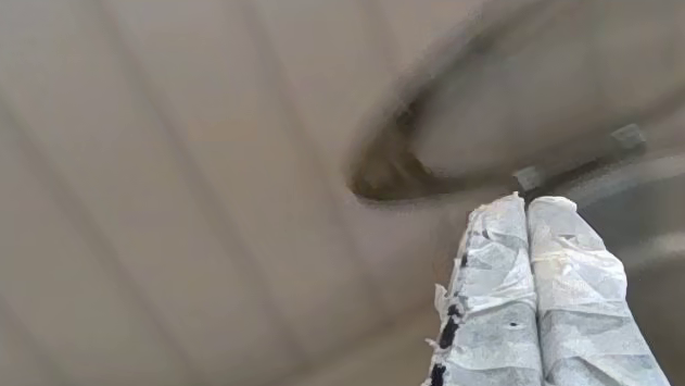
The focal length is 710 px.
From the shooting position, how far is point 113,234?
49.4 cm

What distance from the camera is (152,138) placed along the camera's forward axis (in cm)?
47.3

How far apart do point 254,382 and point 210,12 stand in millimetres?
293

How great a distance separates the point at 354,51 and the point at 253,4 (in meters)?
0.070

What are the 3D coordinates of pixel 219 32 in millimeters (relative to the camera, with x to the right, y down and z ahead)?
(-70, -95, 455)

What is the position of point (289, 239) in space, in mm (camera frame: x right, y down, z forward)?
(-36, 35, 533)

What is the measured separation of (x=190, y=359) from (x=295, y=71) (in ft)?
0.771

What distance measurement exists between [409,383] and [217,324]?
0.161m

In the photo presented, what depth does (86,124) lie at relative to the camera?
45.9 cm

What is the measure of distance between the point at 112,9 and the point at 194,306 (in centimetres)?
21.1

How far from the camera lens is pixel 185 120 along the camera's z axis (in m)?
0.473

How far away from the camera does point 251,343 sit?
1.856ft

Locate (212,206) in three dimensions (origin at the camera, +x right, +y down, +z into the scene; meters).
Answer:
(-0.085, 0.010, 0.505)

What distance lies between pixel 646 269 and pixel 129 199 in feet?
1.210

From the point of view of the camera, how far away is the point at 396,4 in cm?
47.7

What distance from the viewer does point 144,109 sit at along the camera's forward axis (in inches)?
18.28

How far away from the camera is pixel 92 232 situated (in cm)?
48.9

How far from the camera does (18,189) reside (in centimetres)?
46.5
